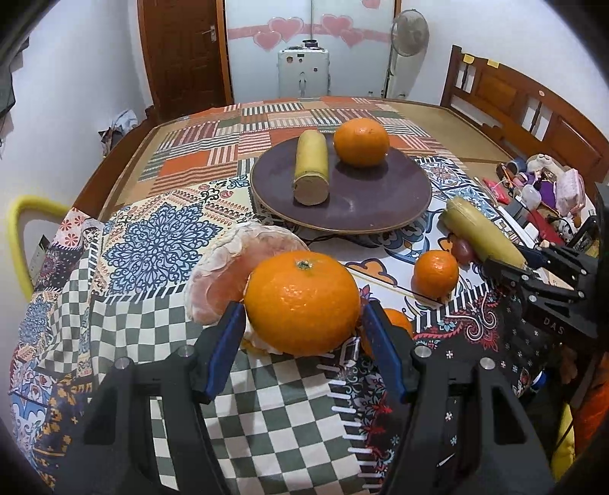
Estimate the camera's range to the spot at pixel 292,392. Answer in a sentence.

The spot at pixel 292,392 lies at roughly 4.9 inches from the camera.

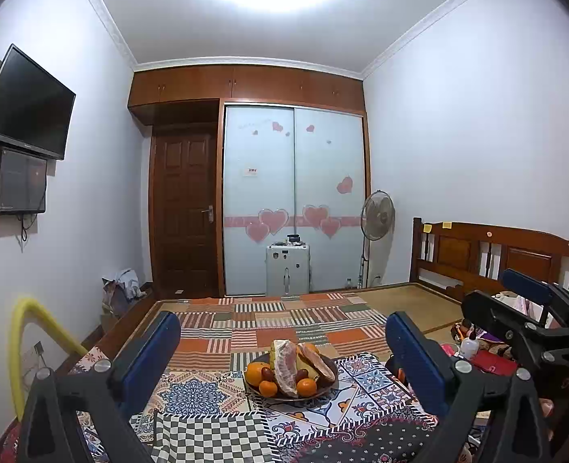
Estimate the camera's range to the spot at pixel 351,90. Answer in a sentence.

The spot at pixel 351,90 lies at roughly 96.2 inches from the camera.

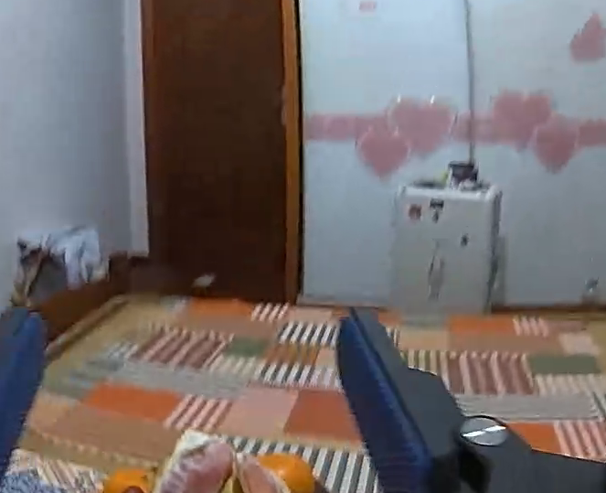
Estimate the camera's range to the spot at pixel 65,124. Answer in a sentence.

The spot at pixel 65,124 lies at roughly 92.5 inches from the camera.

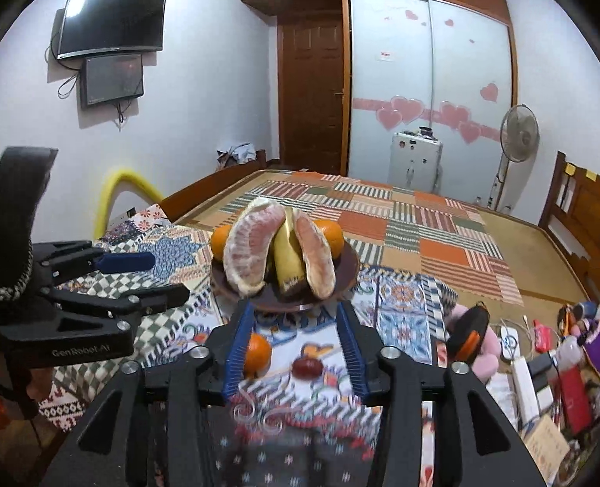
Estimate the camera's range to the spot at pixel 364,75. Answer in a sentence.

The spot at pixel 364,75 lies at roughly 64.0 inches from the camera.

